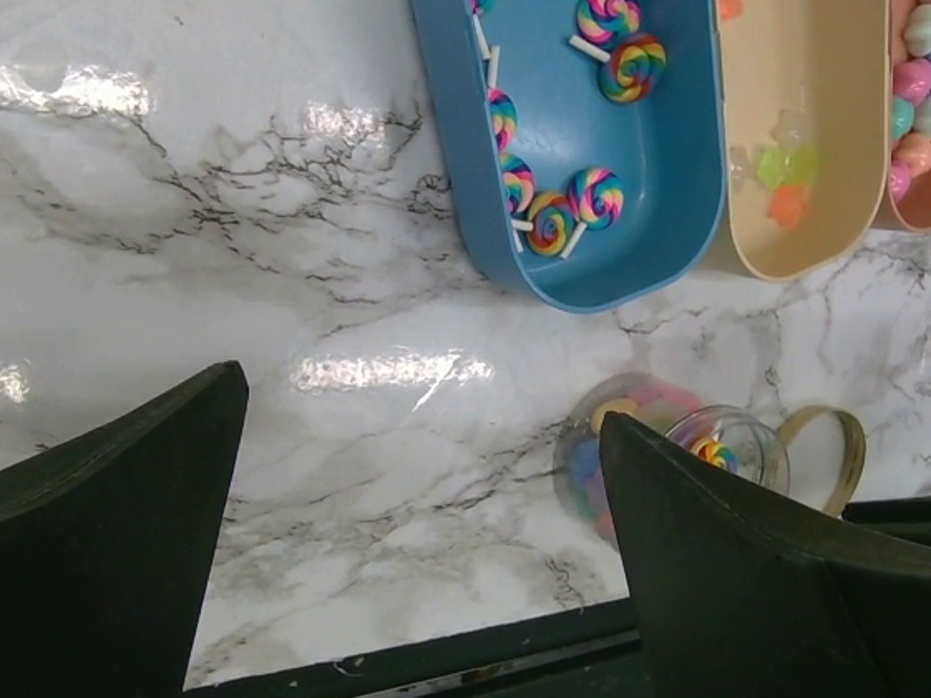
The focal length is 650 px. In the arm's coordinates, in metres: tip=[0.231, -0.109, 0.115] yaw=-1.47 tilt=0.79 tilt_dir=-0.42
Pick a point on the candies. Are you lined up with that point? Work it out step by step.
Candies: at (921, 72)
Where the gripper would land if it went straight down: (302, 342)
Gap right in the image ≈ 0.323 m
Gap up in the image ≈ 0.116 m
Image right, in the arm's axes = (cos(yaw), sin(yaw)) = (cos(-1.47), sin(-1.47)) = (0.101, -0.995)
Image up, in the arm's axes = (-sin(yaw), cos(yaw)) = (0.995, 0.101)
Move = gap right · image right + gap up · image up = 0.323 · (0.101, -0.995) + 0.116 · (0.995, 0.101) = (0.148, -0.310) m
Goal = tip + move = (0.231, -0.109) + (0.148, -0.310) = (0.379, -0.419) m
Distance to move = √(0.148² + (-0.310)²) = 0.344 m
Lined up (within 0.02 m)? 0.344 ≥ 0.02, so no
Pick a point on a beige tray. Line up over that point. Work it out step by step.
Beige tray: at (787, 88)
Where the gripper would land if it went straight down: (302, 342)
Gap right in the image ≈ 0.237 m
Gap up in the image ≈ 0.104 m
Image right, in the arm's axes = (cos(yaw), sin(yaw)) = (cos(-1.47), sin(-1.47)) = (0.101, -0.995)
Image up, in the arm's axes = (-sin(yaw), cos(yaw)) = (0.995, 0.101)
Move = gap right · image right + gap up · image up = 0.237 · (0.101, -0.995) + 0.104 · (0.995, 0.101) = (0.127, -0.225) m
Goal = tip + move = (0.231, -0.109) + (0.127, -0.225) = (0.358, -0.334) m
Distance to move = √(0.127² + (-0.225)²) = 0.258 m
Lined up already (within 0.02 m)? 0.258 ≥ 0.02, so no
